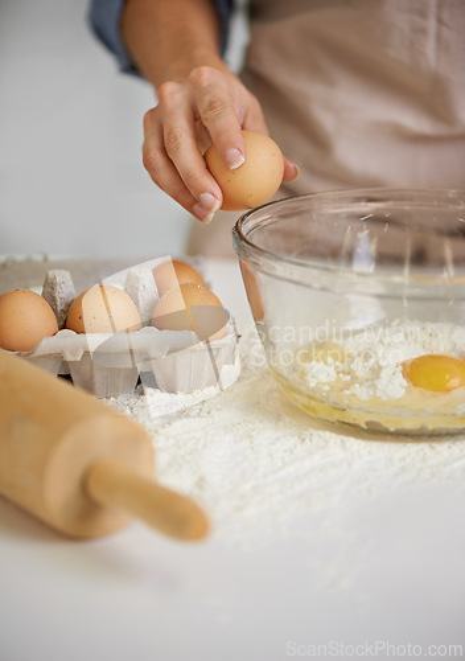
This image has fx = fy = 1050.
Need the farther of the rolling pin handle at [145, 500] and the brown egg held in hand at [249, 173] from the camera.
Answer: The brown egg held in hand lies farther out.
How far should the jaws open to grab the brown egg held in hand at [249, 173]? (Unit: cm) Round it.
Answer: 5 cm
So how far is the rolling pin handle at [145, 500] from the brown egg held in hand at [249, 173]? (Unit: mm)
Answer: Straight line: 244 mm.
